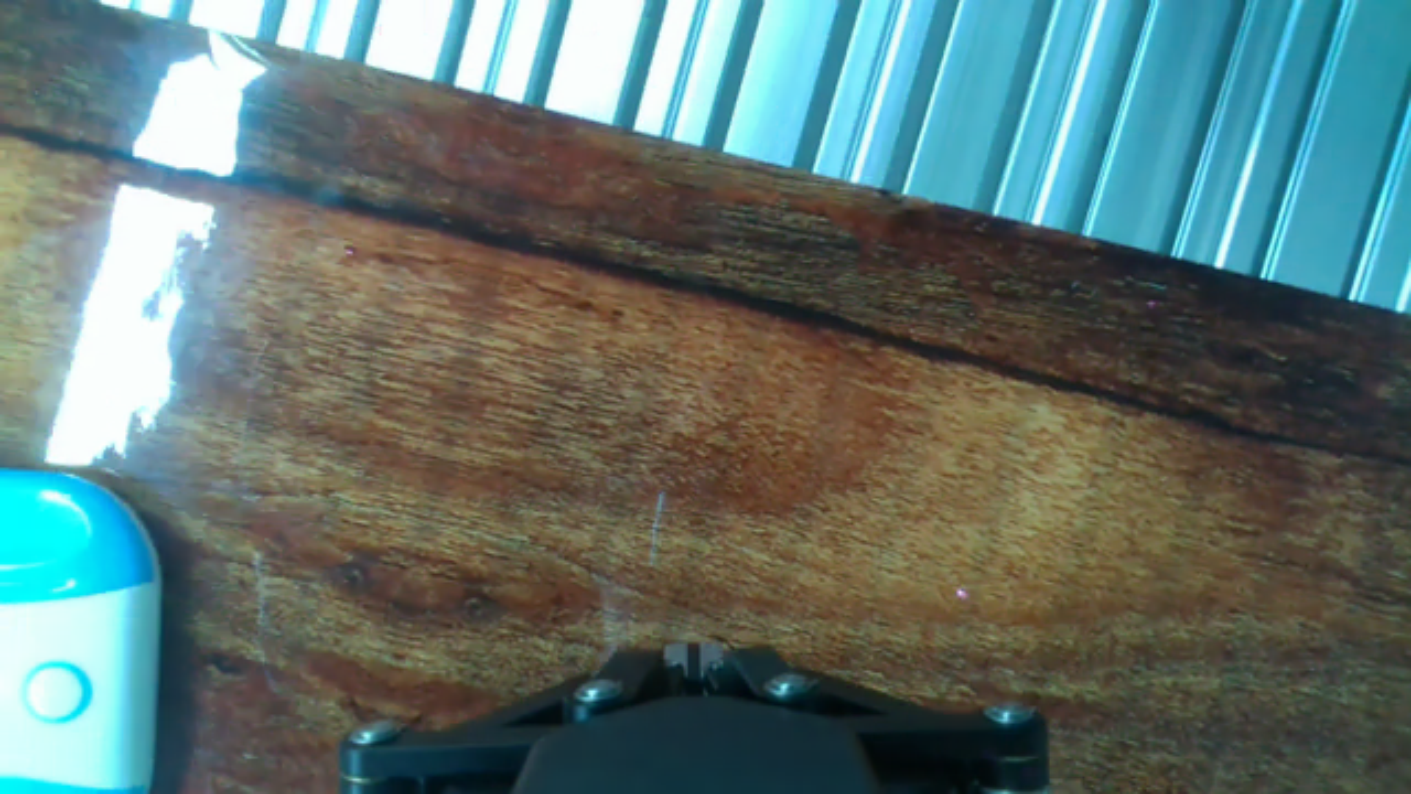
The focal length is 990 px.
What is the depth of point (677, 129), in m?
0.431
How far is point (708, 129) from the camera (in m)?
0.430
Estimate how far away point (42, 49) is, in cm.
43.4
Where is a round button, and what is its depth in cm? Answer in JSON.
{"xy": [56, 684], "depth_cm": 41.1}
